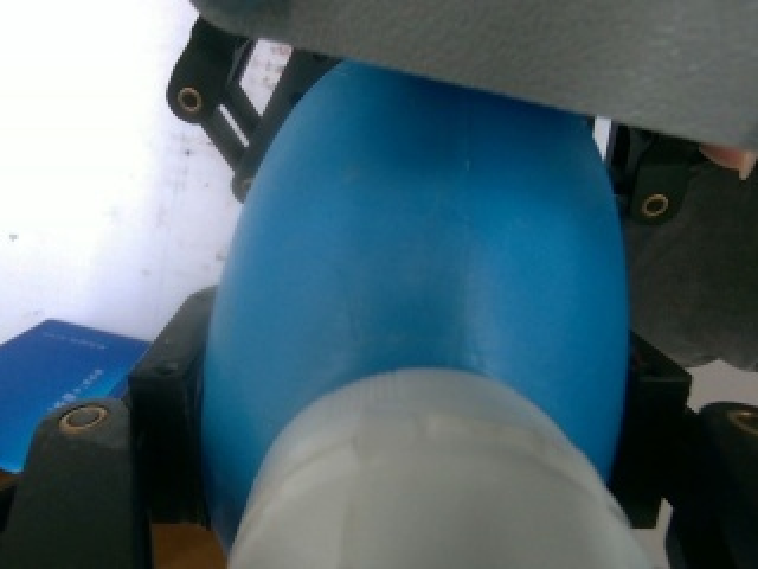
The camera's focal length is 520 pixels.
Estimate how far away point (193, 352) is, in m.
0.08
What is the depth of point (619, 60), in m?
0.04
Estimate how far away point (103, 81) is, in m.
0.34
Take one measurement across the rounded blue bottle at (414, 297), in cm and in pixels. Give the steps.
Actual size ≈ 5.9 cm
Edges: (217, 308), (624, 287)
Size in pixels = sqrt((624 - 217)^2 + (308 - 287)^2) = 408 px
